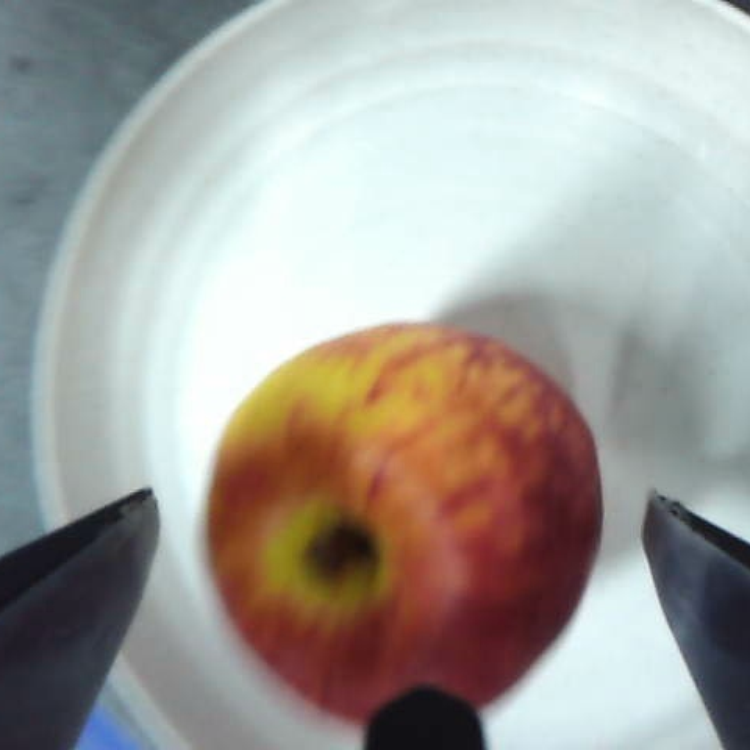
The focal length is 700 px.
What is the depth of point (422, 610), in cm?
10.5
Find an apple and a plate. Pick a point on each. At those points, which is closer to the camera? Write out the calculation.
Apple: at (405, 517), depth ≈ 10.5 cm
Plate: at (375, 188), depth ≈ 16.9 cm
Compare the depths: 10.5 < 16.9
Closer to the camera: apple
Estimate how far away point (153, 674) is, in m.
0.186
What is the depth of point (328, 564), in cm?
11.4
